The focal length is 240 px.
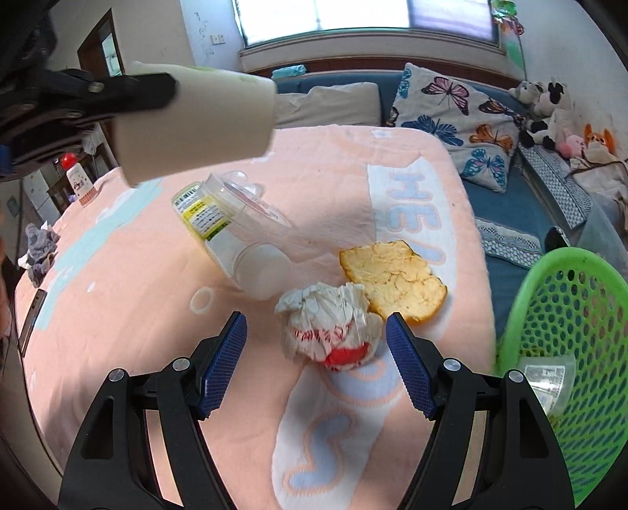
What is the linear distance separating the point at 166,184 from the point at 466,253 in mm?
495

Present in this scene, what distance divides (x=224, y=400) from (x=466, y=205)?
0.29 meters

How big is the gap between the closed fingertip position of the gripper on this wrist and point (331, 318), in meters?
0.01

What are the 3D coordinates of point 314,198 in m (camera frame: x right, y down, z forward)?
(-0.002, -0.063, 0.273)

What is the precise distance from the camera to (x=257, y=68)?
4.907 ft

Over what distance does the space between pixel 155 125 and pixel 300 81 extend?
1229mm

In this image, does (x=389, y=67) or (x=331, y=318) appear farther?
(x=389, y=67)

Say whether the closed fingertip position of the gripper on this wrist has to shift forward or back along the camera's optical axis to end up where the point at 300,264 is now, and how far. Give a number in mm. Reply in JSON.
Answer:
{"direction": "forward", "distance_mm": 80}

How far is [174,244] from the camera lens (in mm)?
258

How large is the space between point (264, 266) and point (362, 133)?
0.34 metres

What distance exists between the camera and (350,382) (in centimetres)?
13.6

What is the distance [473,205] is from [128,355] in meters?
0.91

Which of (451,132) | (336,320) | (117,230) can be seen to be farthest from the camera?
(451,132)

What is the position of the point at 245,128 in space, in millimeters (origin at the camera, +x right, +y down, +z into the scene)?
(-36, -64, 108)

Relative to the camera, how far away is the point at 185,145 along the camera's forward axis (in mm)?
96

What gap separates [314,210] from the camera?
0.26m

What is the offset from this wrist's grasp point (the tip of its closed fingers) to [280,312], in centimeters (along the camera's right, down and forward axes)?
(-2.2, -0.2, 0.7)

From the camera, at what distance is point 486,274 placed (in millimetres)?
172

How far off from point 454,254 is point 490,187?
0.79 meters

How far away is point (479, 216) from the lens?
0.64m

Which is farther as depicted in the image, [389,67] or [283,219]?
[389,67]

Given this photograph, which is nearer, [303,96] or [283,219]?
[283,219]

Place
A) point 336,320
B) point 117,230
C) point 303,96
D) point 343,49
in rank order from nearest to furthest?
1. point 336,320
2. point 117,230
3. point 303,96
4. point 343,49

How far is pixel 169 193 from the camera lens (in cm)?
36.3

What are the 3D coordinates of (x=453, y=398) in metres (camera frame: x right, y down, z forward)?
(0.042, 0.044, 0.055)

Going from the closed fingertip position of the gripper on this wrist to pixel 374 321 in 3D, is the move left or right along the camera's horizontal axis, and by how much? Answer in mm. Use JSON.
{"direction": "right", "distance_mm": 33}

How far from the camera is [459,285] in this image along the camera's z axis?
0.17 m
